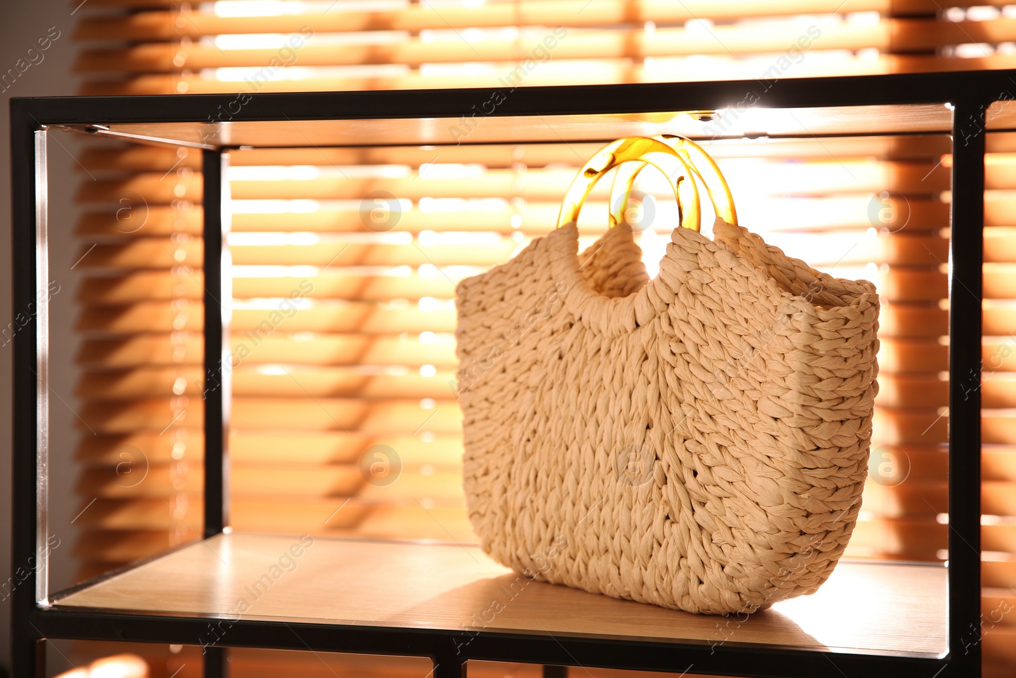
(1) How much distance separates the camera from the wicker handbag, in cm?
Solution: 98.6 centimetres
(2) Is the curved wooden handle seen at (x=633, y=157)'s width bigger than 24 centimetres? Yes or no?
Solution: no
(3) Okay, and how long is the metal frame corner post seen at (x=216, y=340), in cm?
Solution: 41.8 centimetres
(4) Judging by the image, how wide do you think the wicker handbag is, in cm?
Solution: 36.2 centimetres
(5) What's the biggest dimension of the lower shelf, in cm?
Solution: 76.6 centimetres
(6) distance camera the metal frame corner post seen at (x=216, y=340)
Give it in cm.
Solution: 131.9 centimetres
